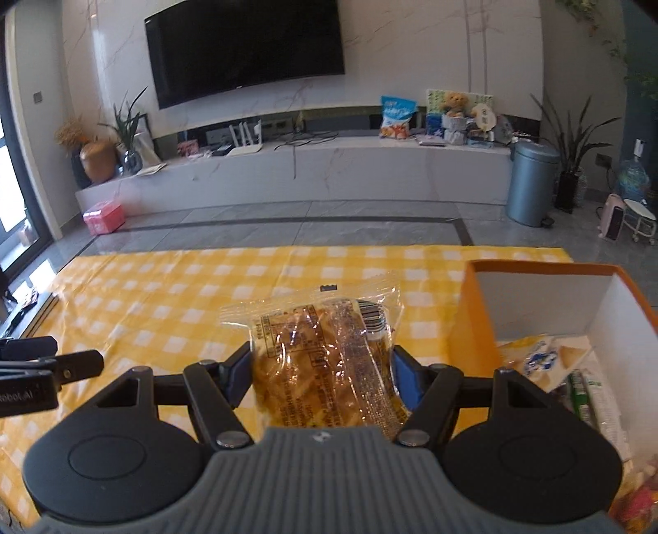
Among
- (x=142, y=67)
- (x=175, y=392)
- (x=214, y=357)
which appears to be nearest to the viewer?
(x=175, y=392)

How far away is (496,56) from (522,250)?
147.7 centimetres

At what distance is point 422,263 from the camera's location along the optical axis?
1.451ft

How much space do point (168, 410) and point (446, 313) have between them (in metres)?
0.338

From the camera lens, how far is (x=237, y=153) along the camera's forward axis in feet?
5.146

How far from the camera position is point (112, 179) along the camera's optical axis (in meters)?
1.787

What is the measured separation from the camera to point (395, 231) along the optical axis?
1313 mm

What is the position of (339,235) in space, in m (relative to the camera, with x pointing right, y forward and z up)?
(0.065, 1.329, 0.176)

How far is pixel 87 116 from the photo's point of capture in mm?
1661

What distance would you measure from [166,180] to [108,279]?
142.7 centimetres

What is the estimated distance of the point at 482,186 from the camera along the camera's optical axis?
1402 millimetres

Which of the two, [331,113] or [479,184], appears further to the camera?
[331,113]

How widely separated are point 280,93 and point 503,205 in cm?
137.6

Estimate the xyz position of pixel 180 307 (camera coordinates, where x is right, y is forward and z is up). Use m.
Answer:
(-0.209, 0.415, -0.045)

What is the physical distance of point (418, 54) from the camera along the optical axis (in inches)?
49.81

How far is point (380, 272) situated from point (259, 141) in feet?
4.897

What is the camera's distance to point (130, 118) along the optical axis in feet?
5.191

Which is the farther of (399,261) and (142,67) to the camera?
(142,67)

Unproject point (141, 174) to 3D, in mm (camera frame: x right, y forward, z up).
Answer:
(-1180, 1667, 660)

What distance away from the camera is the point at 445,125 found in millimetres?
1398

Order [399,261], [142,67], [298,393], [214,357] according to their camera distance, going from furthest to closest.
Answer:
[142,67] → [399,261] → [214,357] → [298,393]

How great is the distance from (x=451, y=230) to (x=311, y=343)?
1.308 metres

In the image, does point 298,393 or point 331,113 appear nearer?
point 298,393
